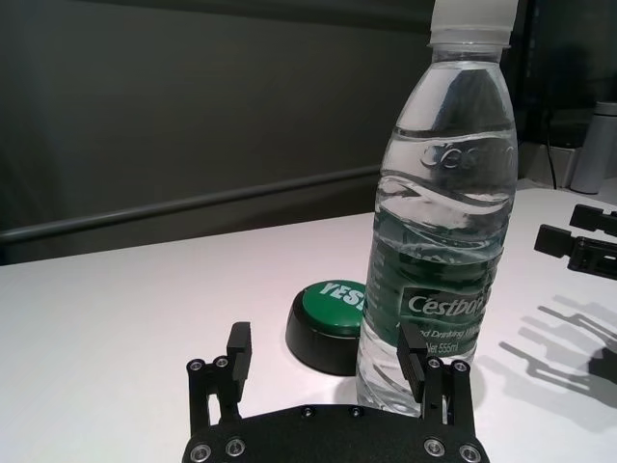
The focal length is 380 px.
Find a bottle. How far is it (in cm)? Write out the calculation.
Location: (446, 188)
Opposite edges: (377, 192), (509, 216)
Apparent span = sqrt((509 - 377)**2 + (216 - 192)**2) = 134 px
Actual span ~ 5.4 cm
Distance from the camera = focal length * actual span / apparent span = 380 * 5.4 / 134 = 15.3 cm
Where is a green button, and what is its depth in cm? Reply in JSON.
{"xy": [333, 303], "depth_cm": 28.8}
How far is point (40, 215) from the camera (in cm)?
78.1
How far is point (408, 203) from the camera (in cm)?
15.2
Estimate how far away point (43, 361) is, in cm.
27.6
